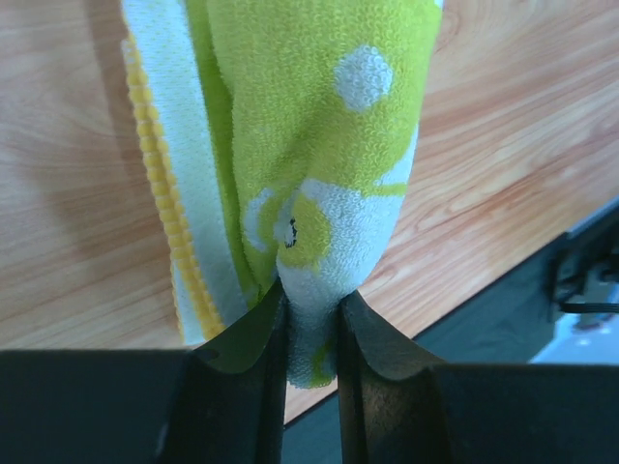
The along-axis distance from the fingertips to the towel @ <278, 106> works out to 0.006 meters.
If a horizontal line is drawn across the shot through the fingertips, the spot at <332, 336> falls below it.
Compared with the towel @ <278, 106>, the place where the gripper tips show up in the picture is lower.
